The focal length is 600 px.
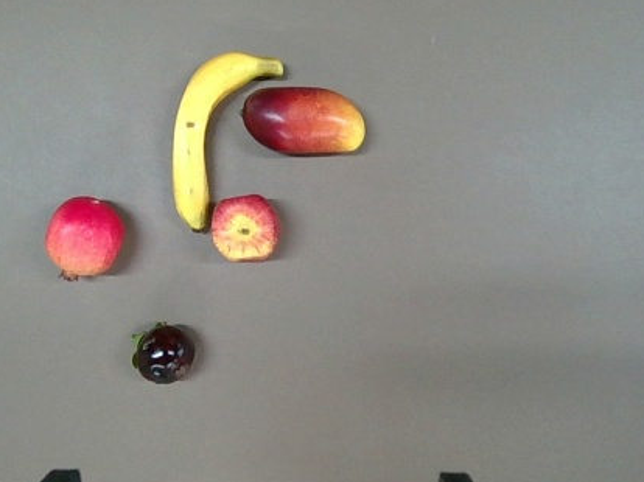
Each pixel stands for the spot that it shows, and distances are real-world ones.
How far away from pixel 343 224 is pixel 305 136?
0.107 meters

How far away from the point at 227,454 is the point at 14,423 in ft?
0.792

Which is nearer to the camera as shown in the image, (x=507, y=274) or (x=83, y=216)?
(x=83, y=216)

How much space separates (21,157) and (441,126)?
446 mm

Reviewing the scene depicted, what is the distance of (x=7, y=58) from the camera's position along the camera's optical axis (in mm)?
628

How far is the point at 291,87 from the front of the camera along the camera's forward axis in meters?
0.638

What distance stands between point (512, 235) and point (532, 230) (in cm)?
2.2

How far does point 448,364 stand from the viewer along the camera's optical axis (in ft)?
2.151

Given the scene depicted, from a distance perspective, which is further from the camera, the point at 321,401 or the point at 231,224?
the point at 321,401

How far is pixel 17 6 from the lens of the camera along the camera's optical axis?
2.054 feet

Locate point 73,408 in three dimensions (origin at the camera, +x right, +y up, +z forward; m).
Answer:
(-0.276, -0.186, 0.648)

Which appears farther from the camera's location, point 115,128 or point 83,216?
point 115,128

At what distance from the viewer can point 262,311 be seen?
648 mm

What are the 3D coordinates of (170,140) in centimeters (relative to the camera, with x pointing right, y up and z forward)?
(-16.1, 10.5, 63.7)

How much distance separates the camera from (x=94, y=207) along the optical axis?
589 mm

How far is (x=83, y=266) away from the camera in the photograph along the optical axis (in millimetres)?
583

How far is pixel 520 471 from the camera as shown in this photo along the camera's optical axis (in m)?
0.663

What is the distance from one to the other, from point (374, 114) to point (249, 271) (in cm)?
21.1

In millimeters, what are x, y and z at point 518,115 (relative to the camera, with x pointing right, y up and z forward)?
(205, 130, 646)

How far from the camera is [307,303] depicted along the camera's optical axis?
25.56 inches

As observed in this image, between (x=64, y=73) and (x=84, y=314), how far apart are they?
257 mm
